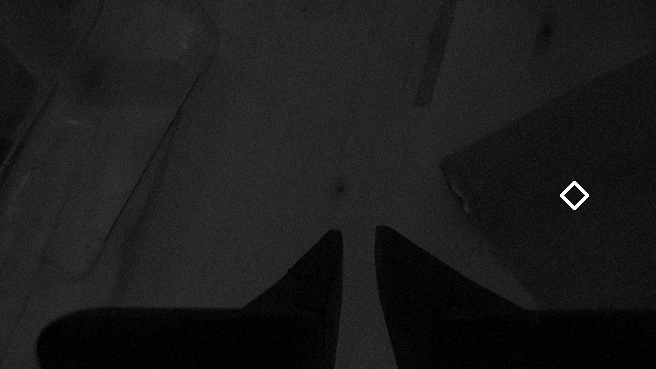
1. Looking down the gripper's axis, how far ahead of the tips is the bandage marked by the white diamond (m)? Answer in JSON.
{"estimate_m": 0.045}
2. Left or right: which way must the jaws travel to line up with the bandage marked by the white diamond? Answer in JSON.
{"estimate": "right"}
